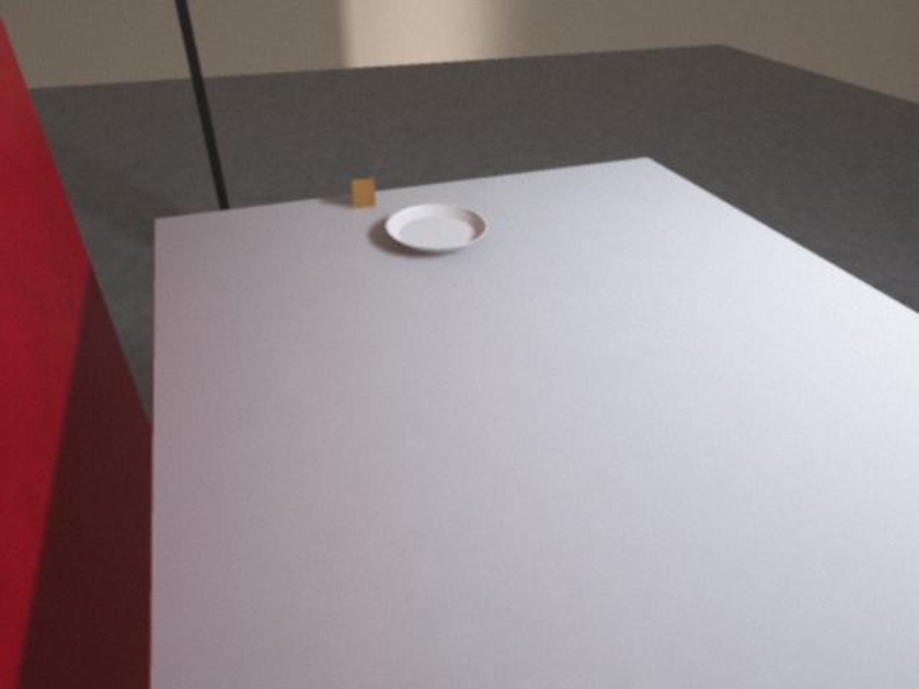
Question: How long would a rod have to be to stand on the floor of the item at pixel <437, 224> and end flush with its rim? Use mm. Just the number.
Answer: 14

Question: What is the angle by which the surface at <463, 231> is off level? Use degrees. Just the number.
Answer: 1

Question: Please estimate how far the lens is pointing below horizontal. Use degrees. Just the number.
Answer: 36

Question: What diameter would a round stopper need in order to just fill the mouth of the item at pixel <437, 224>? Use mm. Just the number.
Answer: 148

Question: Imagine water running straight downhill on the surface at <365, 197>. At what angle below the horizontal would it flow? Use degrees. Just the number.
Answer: 90

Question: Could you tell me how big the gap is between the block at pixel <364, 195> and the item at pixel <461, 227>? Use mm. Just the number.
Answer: 67

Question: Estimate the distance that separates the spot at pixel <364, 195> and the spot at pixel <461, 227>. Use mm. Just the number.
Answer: 177

